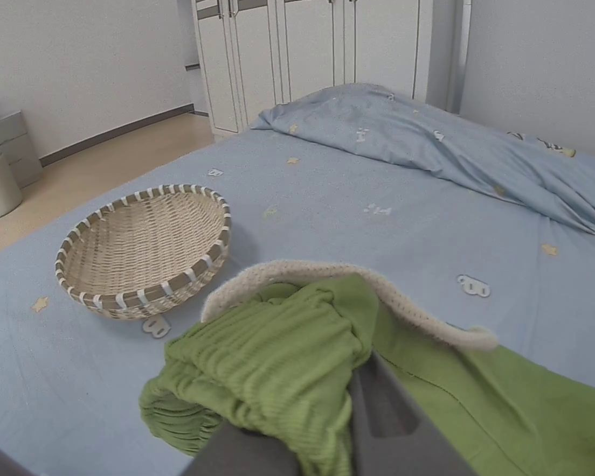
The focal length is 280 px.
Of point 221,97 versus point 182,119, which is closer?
point 221,97

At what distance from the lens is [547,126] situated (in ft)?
3.358

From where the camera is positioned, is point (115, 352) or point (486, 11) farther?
point (486, 11)

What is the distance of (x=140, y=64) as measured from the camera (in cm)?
241.5

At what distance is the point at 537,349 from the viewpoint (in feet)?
0.904

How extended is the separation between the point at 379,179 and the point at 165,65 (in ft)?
10.366

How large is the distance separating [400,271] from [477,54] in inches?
54.81

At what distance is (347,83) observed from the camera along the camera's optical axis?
1029 mm

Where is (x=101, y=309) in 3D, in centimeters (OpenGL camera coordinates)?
(-24.7, -9.8, -31.7)

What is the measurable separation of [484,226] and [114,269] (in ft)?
2.187

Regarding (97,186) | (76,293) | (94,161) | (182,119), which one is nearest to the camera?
(76,293)

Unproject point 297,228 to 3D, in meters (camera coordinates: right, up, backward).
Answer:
(-0.001, 0.018, -0.516)

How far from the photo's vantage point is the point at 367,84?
3.205 ft

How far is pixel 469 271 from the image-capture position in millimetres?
389

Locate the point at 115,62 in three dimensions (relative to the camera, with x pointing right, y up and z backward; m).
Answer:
(-1.912, 1.695, -2.216)

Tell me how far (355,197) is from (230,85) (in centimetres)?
150.6

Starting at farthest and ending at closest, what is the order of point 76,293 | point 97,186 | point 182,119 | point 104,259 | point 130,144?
point 182,119
point 130,144
point 97,186
point 104,259
point 76,293

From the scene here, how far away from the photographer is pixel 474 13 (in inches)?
36.90

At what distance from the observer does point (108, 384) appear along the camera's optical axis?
0.312m

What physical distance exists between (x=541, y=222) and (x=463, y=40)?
3.886 feet

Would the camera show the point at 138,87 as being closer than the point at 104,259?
No

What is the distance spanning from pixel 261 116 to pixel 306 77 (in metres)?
0.525

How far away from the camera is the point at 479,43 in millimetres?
1018
